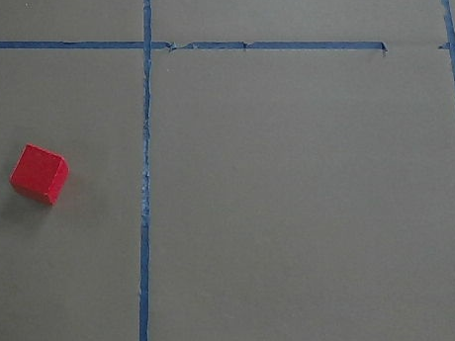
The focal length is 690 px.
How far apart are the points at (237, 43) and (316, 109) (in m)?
0.132
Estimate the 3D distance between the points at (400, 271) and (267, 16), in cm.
36.0
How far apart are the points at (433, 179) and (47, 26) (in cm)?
52.1
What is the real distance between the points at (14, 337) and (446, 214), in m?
0.520
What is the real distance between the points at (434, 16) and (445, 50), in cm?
5.3
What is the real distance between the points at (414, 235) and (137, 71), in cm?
39.1
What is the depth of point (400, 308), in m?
0.785
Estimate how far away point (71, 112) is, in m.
0.863
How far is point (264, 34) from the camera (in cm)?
90.0
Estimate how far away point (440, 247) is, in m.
0.807
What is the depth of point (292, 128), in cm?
85.7
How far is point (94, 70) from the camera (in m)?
0.886
